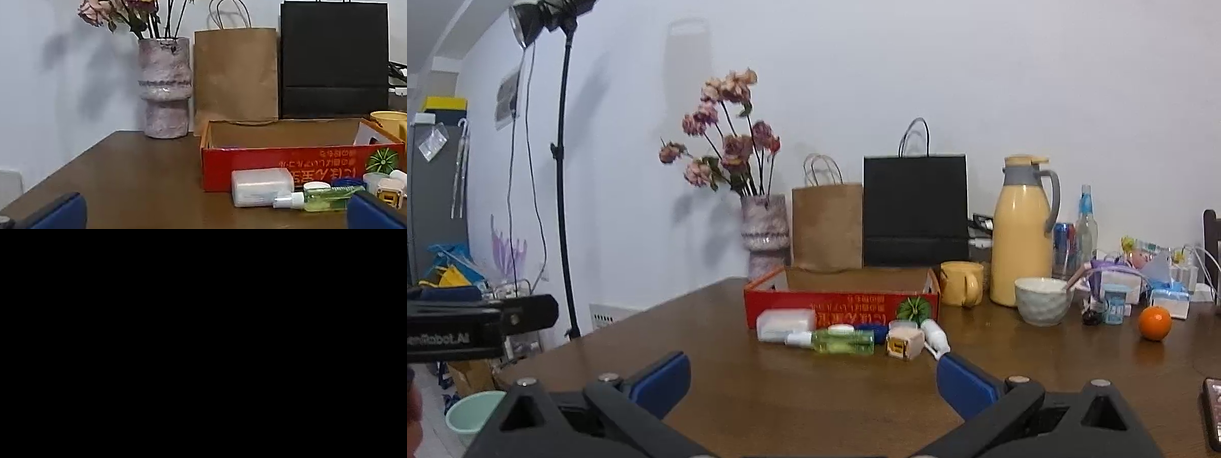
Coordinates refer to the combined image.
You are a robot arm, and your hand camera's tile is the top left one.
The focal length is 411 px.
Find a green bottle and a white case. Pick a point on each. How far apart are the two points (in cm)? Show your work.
Green bottle: pixel (322, 198), depth ≈ 53.3 cm
White case: pixel (260, 187), depth ≈ 55.2 cm
Offset across the image ≈ 8.5 cm
Depth offset = 55.2 − 53.3 = 1.9 cm
Straight-line distance = √(offset across the image² + depth offset²) = √(8.5² + 1.9²) = 8.7 cm
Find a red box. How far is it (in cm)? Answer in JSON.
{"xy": [275, 161], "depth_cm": 60.9}
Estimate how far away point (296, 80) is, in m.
0.93
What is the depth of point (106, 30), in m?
1.07
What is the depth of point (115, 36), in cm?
106.9
